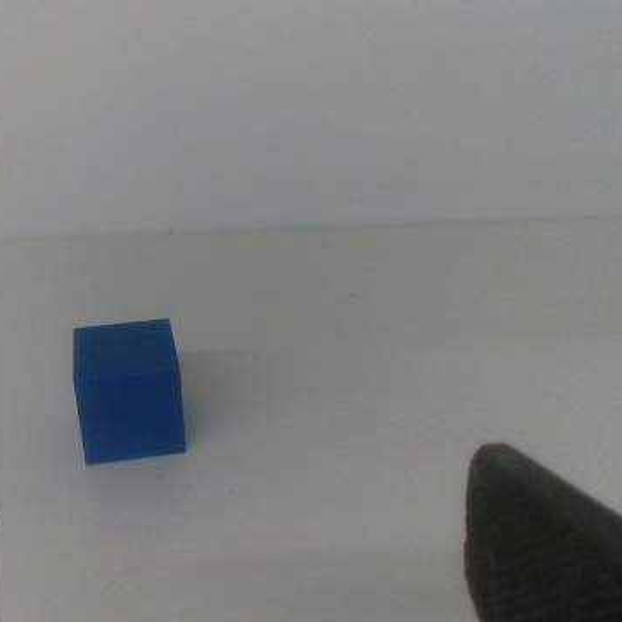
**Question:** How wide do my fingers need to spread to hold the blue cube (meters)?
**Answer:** 0.047 meters.

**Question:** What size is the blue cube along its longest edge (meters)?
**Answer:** 0.067 meters.

